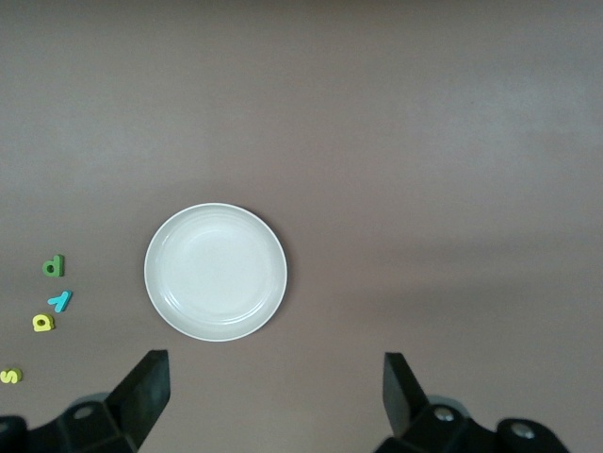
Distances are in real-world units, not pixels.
Input: Straight-line distance, pixel <269, 234> to pixel <444, 131>? Roughly is fine.
Output: About 11 inches
Input: 40 inches: is pixel <525, 394> farther than that from the camera? Return a boolean.
Output: False
Input: I'd like the distance from the camera to pixel <269, 234>. Roughly is fine.
Output: About 20 inches
Input: what depth is pixel <444, 131> at
Roughly is fine.
Output: About 20 inches
Input: If I drew a straight line from pixel <446, 259> to pixel <131, 347>, how long would it be? Roughly is fine.
Output: About 19 inches
Input: Depth to pixel <446, 259>, please. Roughly is fine.
Output: About 21 inches
Input: Estimate the distance from the camera to pixel <472, 307>. Roughly is fine.
Output: About 21 inches
Input: Can you tell if pixel <131, 347> is more than 10 inches away from the camera? Return a boolean.
Output: True
